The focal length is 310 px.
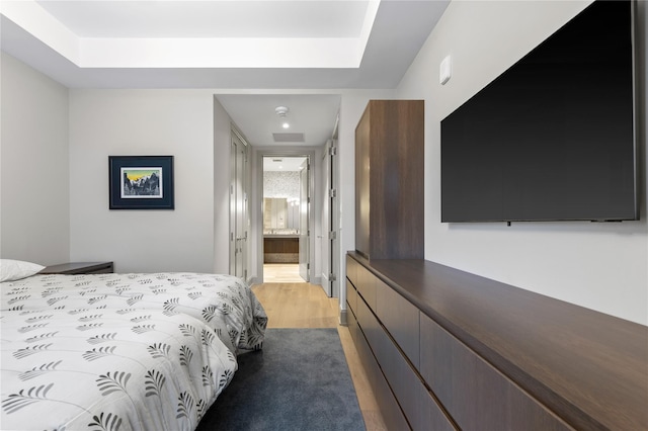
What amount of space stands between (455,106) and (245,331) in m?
2.03

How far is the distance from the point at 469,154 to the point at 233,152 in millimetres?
3413

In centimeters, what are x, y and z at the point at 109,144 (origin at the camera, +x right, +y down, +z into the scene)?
(-229, -76, 336)

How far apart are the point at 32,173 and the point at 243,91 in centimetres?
210

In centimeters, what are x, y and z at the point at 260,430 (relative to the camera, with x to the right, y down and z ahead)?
(-33, 112, 164)

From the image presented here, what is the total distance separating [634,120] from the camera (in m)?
0.80

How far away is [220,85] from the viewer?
327 centimetres

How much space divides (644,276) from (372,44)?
7.56 ft

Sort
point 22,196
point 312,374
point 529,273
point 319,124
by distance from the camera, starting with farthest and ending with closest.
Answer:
point 319,124 → point 22,196 → point 312,374 → point 529,273

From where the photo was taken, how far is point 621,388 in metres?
0.53

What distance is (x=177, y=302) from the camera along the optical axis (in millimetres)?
1646

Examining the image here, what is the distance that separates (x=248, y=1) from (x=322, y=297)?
3612 millimetres

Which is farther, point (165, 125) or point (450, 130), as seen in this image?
point (165, 125)

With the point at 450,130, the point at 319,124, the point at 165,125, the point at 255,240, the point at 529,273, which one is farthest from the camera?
the point at 255,240

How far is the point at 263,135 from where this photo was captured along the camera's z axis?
4.86 meters

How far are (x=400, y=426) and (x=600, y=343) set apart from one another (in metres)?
0.91

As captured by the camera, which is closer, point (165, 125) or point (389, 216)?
point (389, 216)

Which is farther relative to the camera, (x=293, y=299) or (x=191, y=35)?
(x=293, y=299)

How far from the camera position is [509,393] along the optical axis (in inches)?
24.4

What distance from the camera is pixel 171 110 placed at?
3.36 m

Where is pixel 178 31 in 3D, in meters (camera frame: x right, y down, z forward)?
(-1.29, -1.63, 2.78)

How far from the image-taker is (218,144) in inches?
141

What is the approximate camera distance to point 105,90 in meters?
3.35
